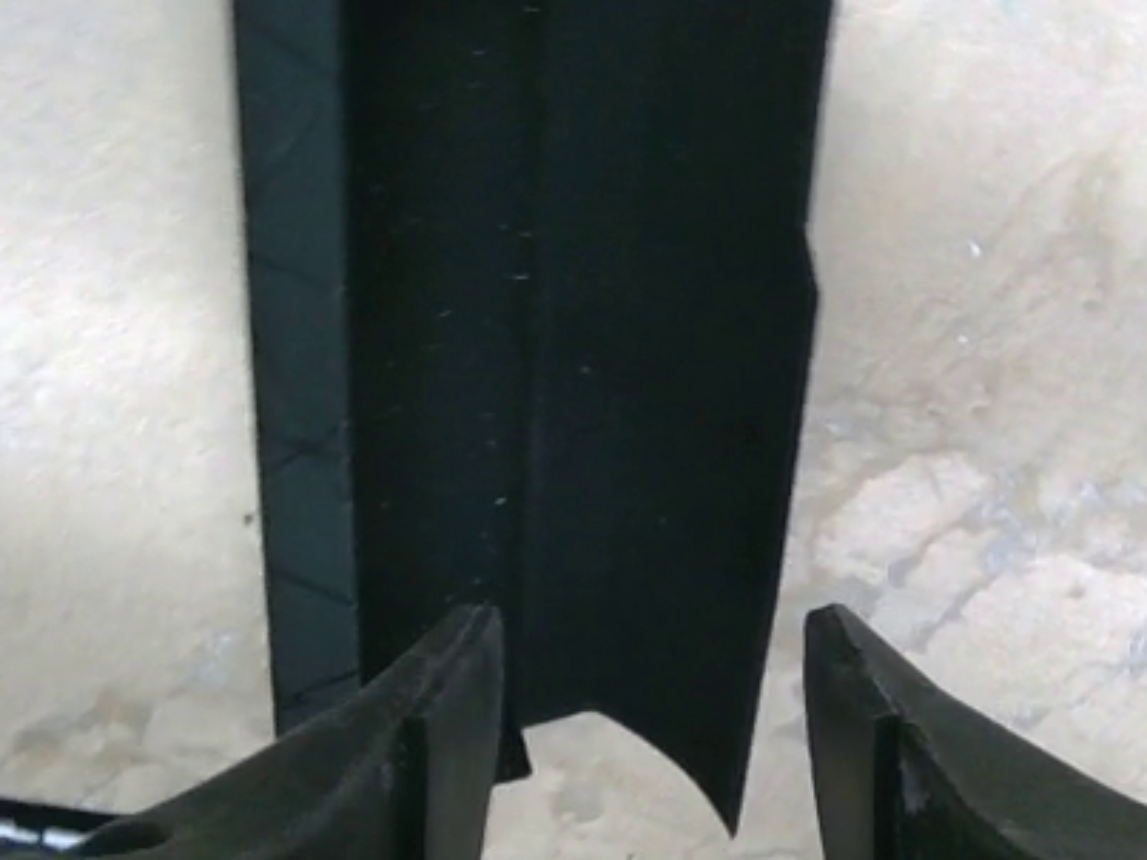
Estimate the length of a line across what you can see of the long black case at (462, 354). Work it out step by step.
Real span: about 10.0 cm
Endpoints: (252, 339), (805, 381)
Span in the image = sqrt((805 - 252)^2 + (381 - 339)^2) = 555 px
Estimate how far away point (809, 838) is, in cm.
29.4
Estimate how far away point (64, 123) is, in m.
0.196
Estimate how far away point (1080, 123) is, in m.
0.238
